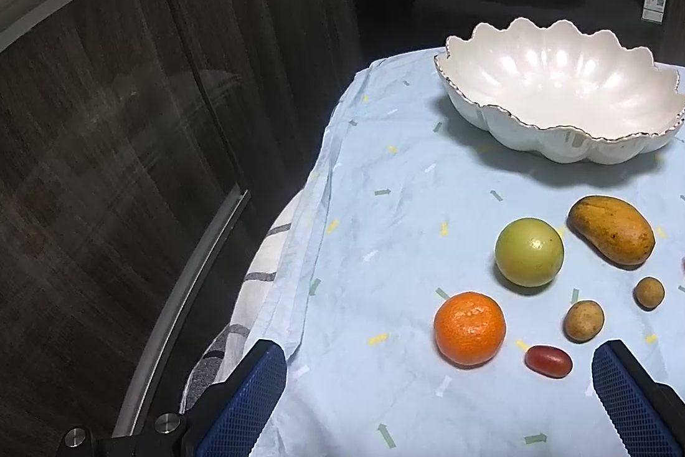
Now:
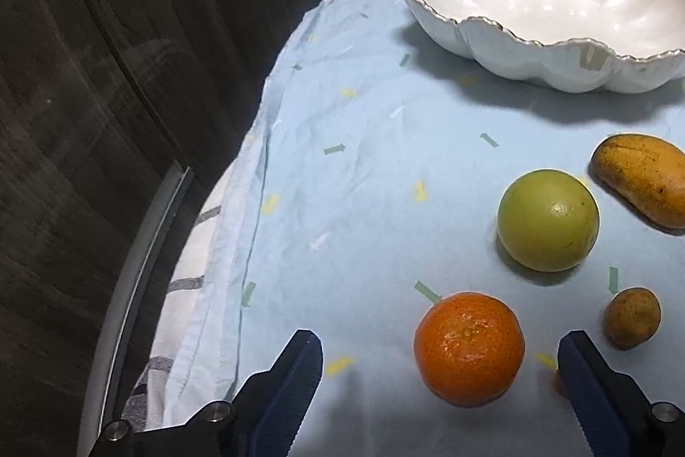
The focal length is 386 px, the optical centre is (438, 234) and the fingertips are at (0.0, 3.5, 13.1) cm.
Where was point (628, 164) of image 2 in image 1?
[592, 217]
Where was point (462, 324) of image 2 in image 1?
[467, 308]
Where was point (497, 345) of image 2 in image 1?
[489, 324]
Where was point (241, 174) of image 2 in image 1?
[308, 201]
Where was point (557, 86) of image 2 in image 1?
[550, 158]
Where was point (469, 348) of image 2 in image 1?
[471, 323]
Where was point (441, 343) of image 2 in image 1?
[452, 318]
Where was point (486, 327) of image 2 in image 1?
[481, 311]
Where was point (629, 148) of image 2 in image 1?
[595, 205]
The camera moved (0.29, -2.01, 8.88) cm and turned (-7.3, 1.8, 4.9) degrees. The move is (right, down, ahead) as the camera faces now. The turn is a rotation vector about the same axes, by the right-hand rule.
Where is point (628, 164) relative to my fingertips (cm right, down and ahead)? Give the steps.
Match in image 1: (592, 217)
Lens distortion: too large to triangulate
Estimated depth ≈ 19.2 cm
Right of the camera ≈ 10.5 cm
Down from the camera ≈ -3.9 cm
Offset = (right, down, depth) - fingertips = (10.5, -3.9, 19.2) - (0.0, 3.5, 13.1) = (10.5, -7.4, 6.1) cm
Would the fingertips close on that exact spot? no
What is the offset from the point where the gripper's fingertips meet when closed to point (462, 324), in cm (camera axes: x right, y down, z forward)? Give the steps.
Match in image 1: (467, 308)
Lens distortion: small
Corrected for the turn = (467, 308) rotated by (7.3, -1.8, -4.9) degrees = (458, 256)
Parallax in y = 256 - 324 = -68 px
Pixels from centre = 256 - 234 = 22 px
Depth = (focal length · move down - pixels from centre · move ahead) / parallax = (386 · (-2.01) - 22 · 8.88) / (-68) = (-775.86 - 195.36) / (-68) = -971.22 / (-68) = 14.3 cm
Right of the camera = (x - centre x) · depth / focal length = (462 - 438) · 14.3 / 386 = 0.9 cm
Down from the camera = (y - centre y) · depth / focal length = (324 - 234) · 14.3 / 386 = 3.3 cm
Offset = (right, down, depth) - fingertips = (0.9, 3.3, 14.3) - (0.0, 3.5, 13.1) = (0.9, -0.2, 1.2) cm
Would the fingertips close on that exact spot? maybe
